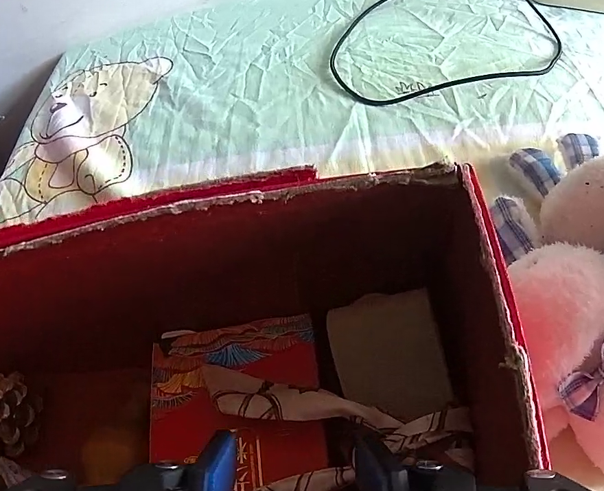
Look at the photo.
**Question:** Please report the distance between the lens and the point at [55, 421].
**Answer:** The camera sees the point at [55, 421] at a depth of 245 millimetres.

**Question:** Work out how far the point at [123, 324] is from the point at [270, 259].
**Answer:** The real-world distance between the point at [123, 324] and the point at [270, 259] is approximately 83 millimetres.

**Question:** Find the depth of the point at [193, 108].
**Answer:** The camera depth at the point at [193, 108] is 391 millimetres.

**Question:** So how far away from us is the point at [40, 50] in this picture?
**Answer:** The point at [40, 50] sits 510 millimetres from the camera.

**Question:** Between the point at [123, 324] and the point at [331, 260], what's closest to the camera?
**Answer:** Between the point at [123, 324] and the point at [331, 260], the one more in the foreground is the point at [331, 260].

